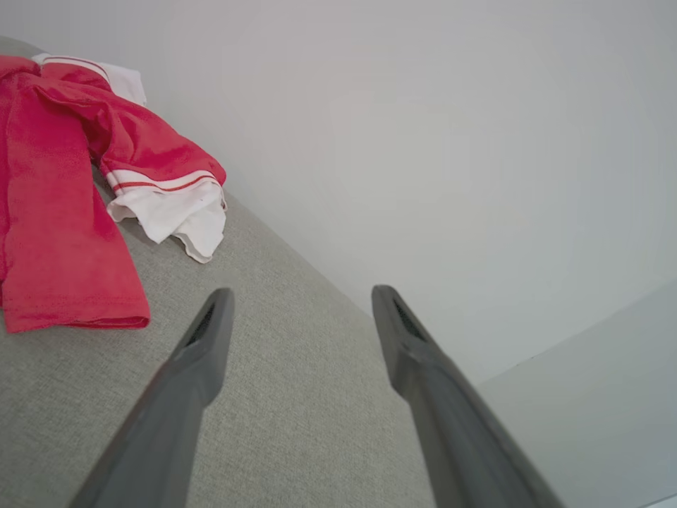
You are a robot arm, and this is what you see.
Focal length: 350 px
Operator: Compare the depth of the point at <539, 82> and the point at <620, 174>. Which is farther? Tell me briefly.
Robot: The point at <620, 174> is the farther one.
Operator: please estimate depth for the point at <398, 66>
Tell me briefly.
Robot: About 0.490m from the camera.
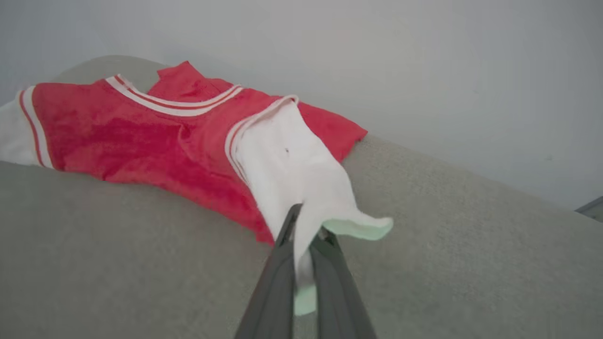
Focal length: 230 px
Operator: Compare the depth of the point at <383, 276> and the point at <248, 23>. Which is farther? Tell me briefly.
Robot: The point at <248, 23> is the farther one.
Operator: please estimate depth for the point at <165, 217>
Tell me briefly.
Robot: About 0.241m from the camera.
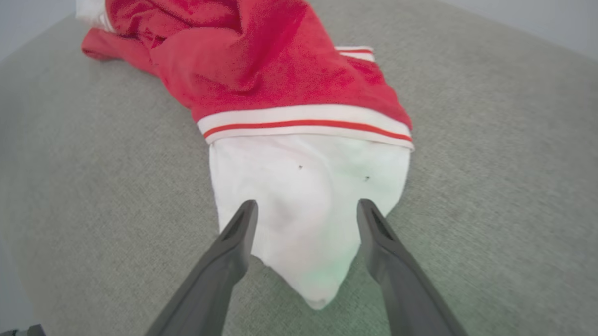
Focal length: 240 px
Operator: Compare the depth of the point at <570, 4> and the point at <97, 293>. Which is farther? Tell me briefly.
Robot: The point at <570, 4> is the farther one.
Operator: please estimate depth for the point at <425, 70>
Tell me briefly.
Robot: About 0.206m from the camera.
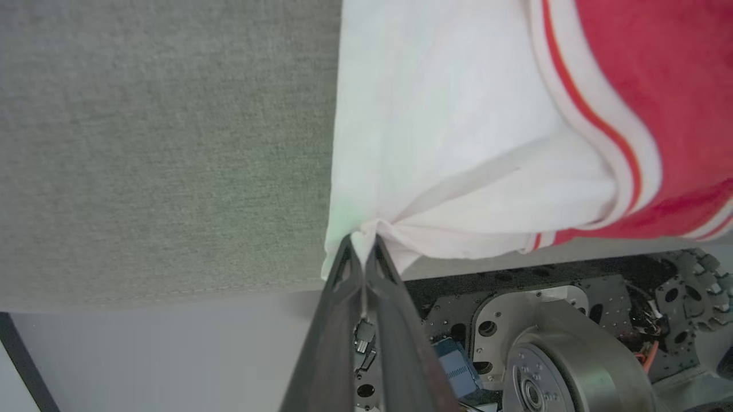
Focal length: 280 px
Operator: please estimate depth for the point at <131, 34>
Tell me briefly.
Robot: About 0.097m from the camera.
